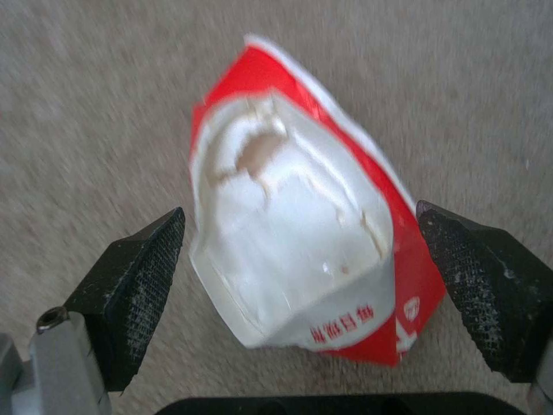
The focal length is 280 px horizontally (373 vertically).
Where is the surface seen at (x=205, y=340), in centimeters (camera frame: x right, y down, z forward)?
(-3.9, 5.5, 15.5)

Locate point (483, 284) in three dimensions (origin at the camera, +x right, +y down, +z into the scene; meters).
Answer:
(0.064, 0.018, 0.085)

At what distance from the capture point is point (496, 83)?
0.723 feet

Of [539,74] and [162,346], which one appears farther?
[539,74]

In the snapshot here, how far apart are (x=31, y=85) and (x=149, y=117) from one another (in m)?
0.080

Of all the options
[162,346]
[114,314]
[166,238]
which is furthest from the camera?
[162,346]

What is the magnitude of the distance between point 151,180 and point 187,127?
0.036 m

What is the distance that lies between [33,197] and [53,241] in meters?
0.026

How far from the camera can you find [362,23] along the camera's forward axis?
0.227 meters

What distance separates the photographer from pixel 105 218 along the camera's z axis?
16.8 cm

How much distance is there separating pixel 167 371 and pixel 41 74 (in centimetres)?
17.3

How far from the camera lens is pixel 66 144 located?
179mm

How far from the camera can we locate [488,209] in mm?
190

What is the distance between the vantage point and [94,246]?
16.3 cm

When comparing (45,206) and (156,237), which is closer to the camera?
(156,237)

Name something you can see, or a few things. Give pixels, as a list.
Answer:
- crumpled red-and-white packet (305,242)

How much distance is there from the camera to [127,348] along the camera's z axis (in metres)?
0.081

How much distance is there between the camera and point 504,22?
9.49 inches
